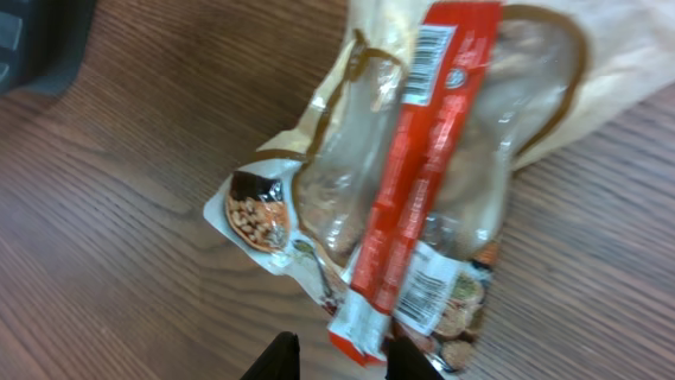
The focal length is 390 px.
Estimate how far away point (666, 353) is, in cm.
15.3
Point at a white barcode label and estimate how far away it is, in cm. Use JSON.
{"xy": [434, 39], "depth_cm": 15.3}
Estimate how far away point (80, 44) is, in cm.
28.8
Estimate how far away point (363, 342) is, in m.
0.167
